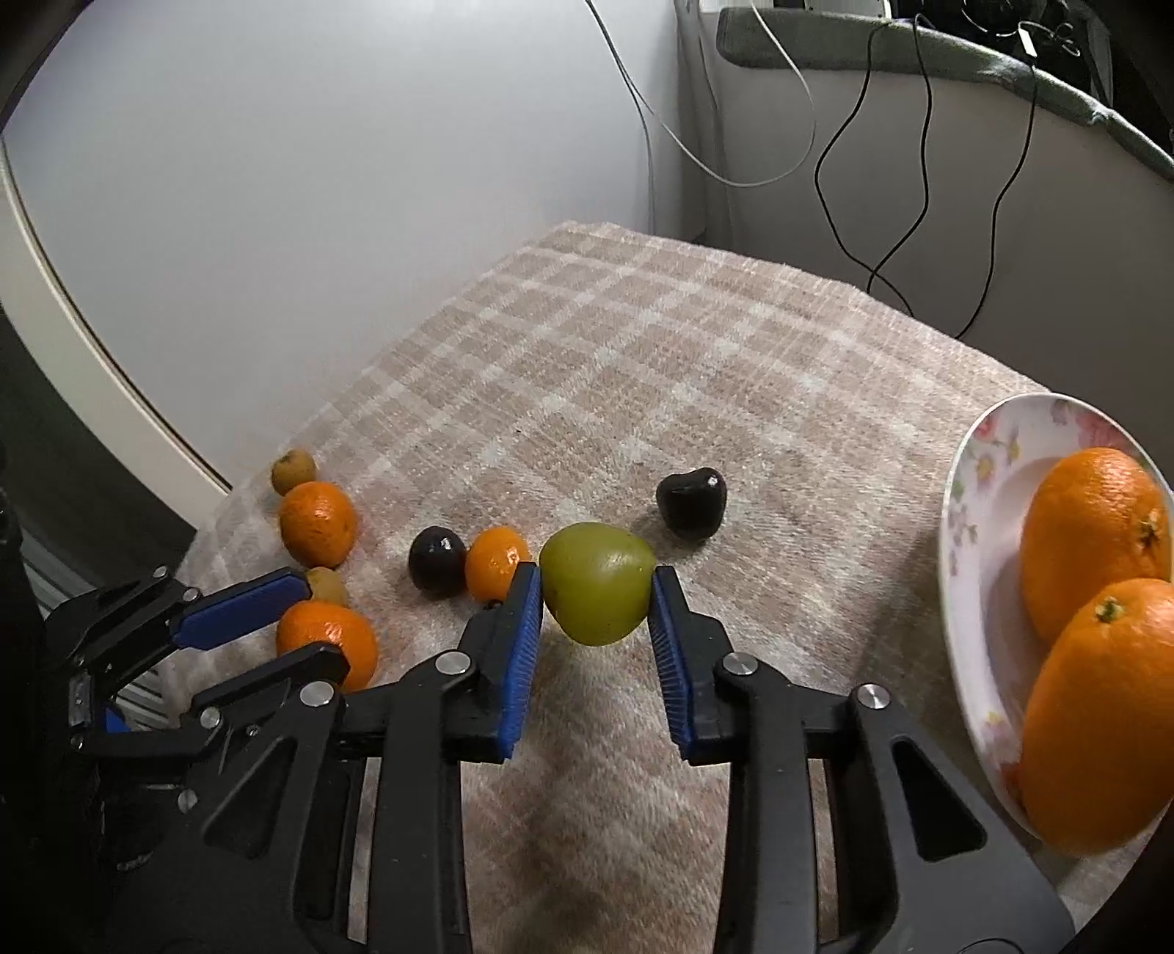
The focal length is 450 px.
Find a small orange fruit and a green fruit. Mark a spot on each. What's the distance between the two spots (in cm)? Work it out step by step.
Small orange fruit: at (312, 621), depth ~ 12.7 cm
Green fruit: at (596, 571), depth ~ 11.0 cm
Difference in the image plane ~ 10.1 cm
Depth difference = 12.7 - 11.0 = 1.7 cm
Total distance = sqrt(difference in the image plane**2 + depth difference**2) = sqrt(10.1**2 + 1.7**2) = 10.2 cm
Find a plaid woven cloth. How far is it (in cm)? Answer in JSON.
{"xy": [613, 359], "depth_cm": 22.6}
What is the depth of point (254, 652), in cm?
15.7
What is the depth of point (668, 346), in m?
0.225
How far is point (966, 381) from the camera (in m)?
0.172
